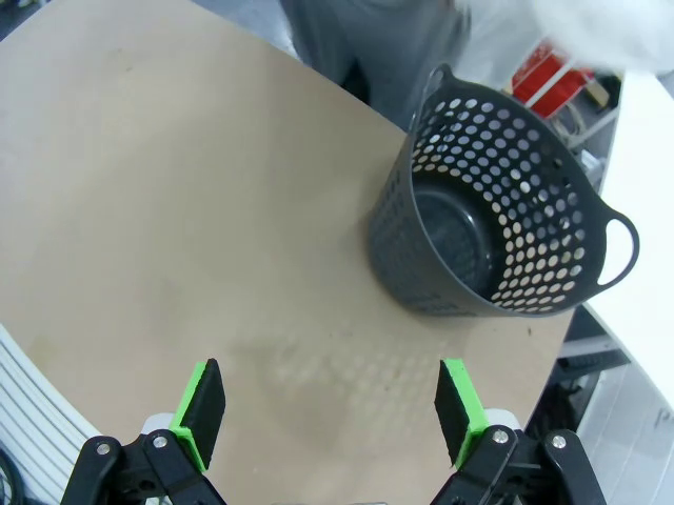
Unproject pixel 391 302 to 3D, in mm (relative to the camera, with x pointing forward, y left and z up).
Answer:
(494, -70, -50)

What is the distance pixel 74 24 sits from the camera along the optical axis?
493 mm

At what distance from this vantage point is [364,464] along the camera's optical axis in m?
0.434

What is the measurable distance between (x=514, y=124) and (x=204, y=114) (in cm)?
41.8

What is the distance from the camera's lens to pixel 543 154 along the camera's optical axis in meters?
0.401

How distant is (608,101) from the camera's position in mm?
2188

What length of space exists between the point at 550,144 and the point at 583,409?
1657 mm

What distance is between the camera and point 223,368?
0.427 metres

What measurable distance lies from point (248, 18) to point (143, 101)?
1.555 meters

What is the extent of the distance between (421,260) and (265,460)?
0.297 m

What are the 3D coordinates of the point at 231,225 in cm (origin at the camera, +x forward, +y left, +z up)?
(47.2, 13.6, 4.9)

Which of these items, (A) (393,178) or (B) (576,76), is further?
(B) (576,76)

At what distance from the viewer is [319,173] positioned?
1.700 ft

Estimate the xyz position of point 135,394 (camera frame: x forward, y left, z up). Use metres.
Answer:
(0.393, 0.241, -0.155)

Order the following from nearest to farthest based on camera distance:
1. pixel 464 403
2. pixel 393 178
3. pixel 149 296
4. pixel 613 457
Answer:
pixel 464 403 → pixel 393 178 → pixel 149 296 → pixel 613 457

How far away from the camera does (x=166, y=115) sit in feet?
1.605

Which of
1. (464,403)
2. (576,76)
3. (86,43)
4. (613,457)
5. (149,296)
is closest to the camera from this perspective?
(464,403)

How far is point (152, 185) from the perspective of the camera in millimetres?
460

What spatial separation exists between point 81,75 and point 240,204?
0.379 m

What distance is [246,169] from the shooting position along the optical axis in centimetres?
49.5

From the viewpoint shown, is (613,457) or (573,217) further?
(613,457)

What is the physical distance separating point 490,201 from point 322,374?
0.330 metres
